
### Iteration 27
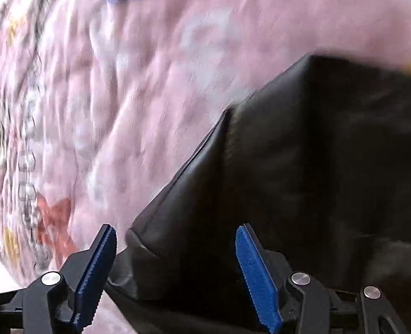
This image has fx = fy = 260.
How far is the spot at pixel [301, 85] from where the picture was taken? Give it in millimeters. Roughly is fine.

169 millimeters from the camera.

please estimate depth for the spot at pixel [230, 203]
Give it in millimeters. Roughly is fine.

The depth is 211 millimeters.

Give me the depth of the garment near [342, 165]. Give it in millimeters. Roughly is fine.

Maybe 171 millimeters.

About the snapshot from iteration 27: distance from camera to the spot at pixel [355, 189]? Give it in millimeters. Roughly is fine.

Looks like 168 millimeters.

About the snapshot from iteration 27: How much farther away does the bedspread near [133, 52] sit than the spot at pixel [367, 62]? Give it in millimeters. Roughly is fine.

By about 114 millimeters.


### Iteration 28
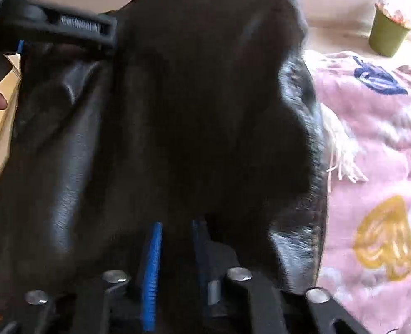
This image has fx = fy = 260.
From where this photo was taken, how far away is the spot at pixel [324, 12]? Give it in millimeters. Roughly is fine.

Estimated at 1161 millimeters.

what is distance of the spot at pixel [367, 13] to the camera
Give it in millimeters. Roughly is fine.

Approximately 1118 millimeters.

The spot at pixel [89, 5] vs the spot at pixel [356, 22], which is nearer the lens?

The spot at pixel [89, 5], it seems.


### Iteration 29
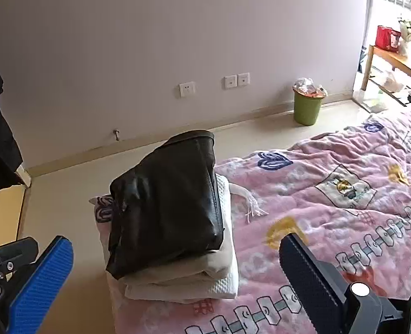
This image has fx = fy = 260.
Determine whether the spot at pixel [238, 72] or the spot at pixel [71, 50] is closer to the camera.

Should be the spot at pixel [71, 50].

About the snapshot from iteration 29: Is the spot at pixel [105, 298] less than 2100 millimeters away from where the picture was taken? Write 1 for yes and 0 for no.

1

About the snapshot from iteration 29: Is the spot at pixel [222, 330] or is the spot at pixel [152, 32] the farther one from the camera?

The spot at pixel [152, 32] is more distant.

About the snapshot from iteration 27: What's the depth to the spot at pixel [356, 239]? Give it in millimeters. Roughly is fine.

170 millimeters or so.

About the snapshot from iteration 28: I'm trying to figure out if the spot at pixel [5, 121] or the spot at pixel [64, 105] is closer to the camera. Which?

The closer one is the spot at pixel [64, 105].

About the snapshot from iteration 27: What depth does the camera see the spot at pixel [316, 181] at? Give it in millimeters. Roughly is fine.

Roughly 181 millimeters.

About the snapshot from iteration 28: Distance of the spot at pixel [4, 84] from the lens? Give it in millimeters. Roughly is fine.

I'd estimate 1027 millimeters.

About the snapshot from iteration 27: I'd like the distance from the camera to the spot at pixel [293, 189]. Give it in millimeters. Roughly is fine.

It's 188 millimeters away.

